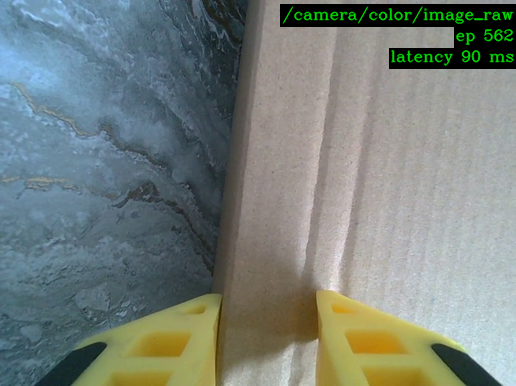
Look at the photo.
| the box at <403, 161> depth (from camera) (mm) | 111 |
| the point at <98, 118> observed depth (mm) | 86 |
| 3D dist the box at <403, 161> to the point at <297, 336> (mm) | 69 |
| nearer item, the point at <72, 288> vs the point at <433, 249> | point at <72, 288> |
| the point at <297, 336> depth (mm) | 93 |
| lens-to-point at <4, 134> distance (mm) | 69 |
